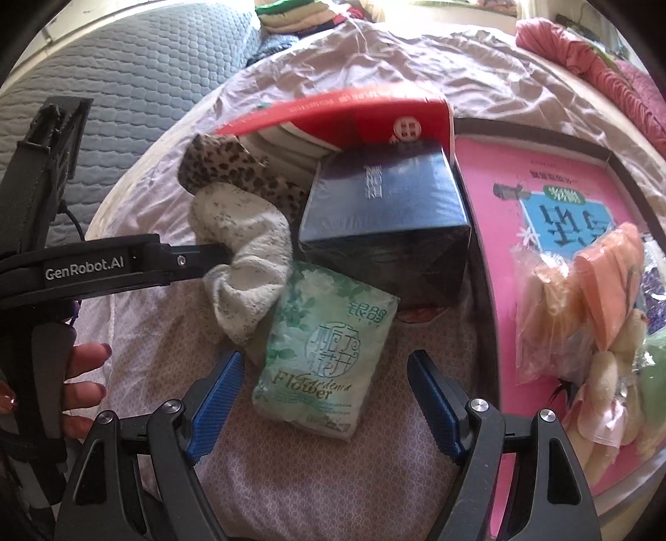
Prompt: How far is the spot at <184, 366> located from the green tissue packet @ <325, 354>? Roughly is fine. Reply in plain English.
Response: It comes to 12cm.

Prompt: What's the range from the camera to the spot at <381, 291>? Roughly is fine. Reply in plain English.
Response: It's about 12cm away.

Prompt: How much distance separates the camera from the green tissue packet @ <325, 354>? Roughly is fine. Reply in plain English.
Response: About 10cm from the camera.

